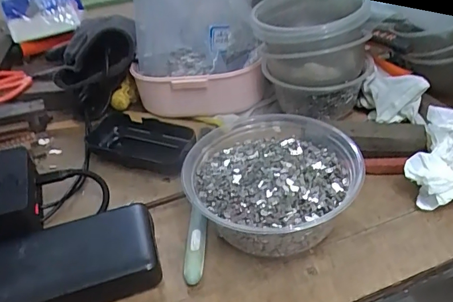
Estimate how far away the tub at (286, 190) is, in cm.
36.3
